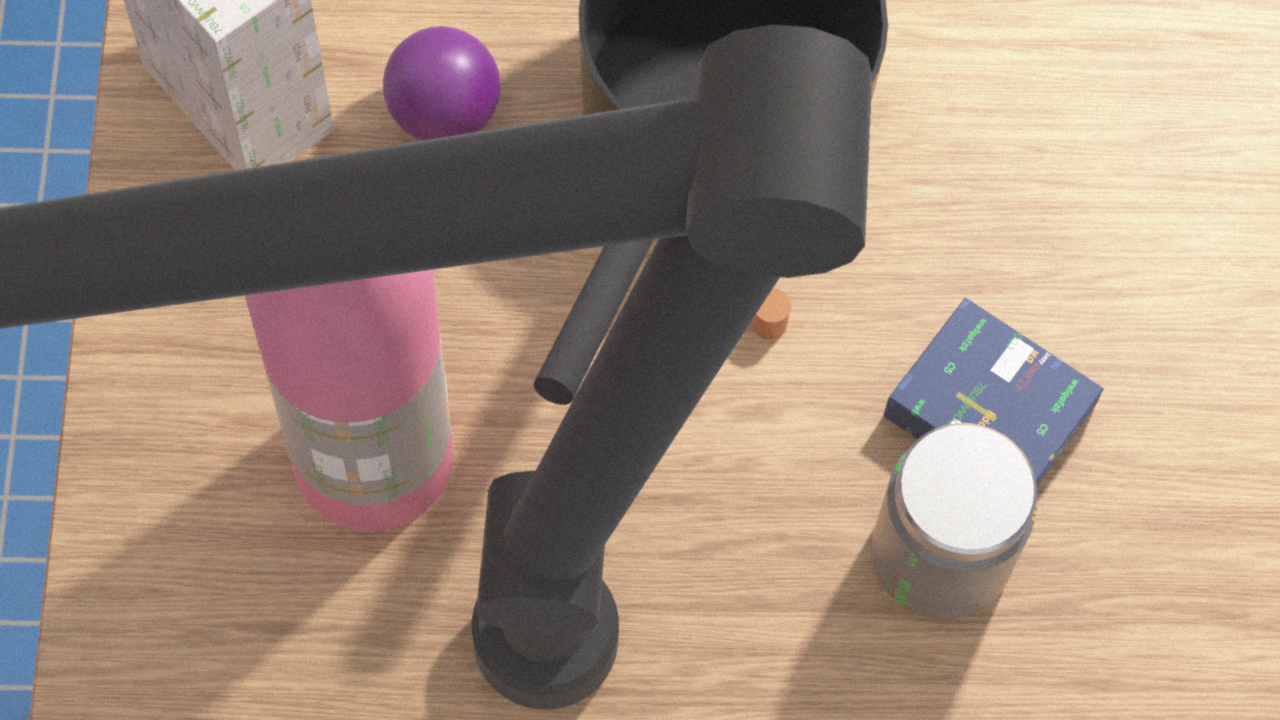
Q: Where along the depth axis is the cap at (772, 316), counting from the camera? A rough figure will do.
A: About 1.4 m
Q: What's the camera's distance to the box at (994, 387)? A rough figure will do.
A: About 1.4 m
Q: Judge whether the ball at (441, 83) lies more than 3 m away from the camera.
A: No
Q: What's the as-the-crow-flies distance from the cap at (772, 316) to the jar at (954, 521)? A rough figure will do.
A: About 0.2 m
Q: How far does the jar at (954, 521) lie from the point of view of this shot? A rough figure will do.
A: About 1.3 m
